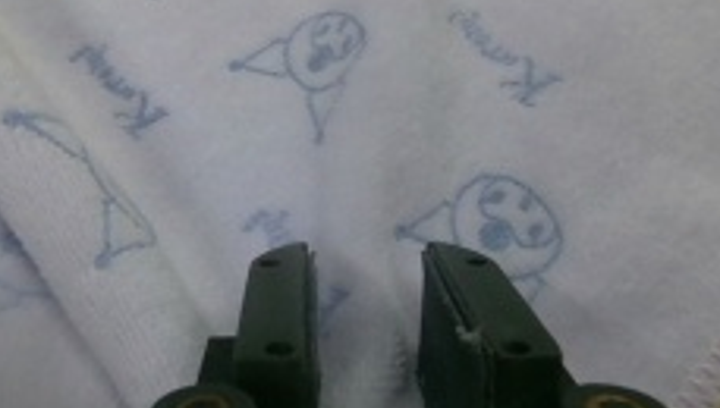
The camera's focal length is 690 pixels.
**Tell me the distance between the camera and the towel seen at (520, 73). Measure in millimeters. Format: JSON**
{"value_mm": 136}

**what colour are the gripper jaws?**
The gripper jaws are black.

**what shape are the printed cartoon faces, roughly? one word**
Round

**Can you measure the spot at (564, 142) to the spot at (614, 199) in millimeters? Format: JSON**
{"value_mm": 14}

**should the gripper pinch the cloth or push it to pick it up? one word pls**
Pinch

**dist the spot at (212, 202) to the towel seen at (520, 73) in millimeters? Format: JSON**
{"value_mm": 64}

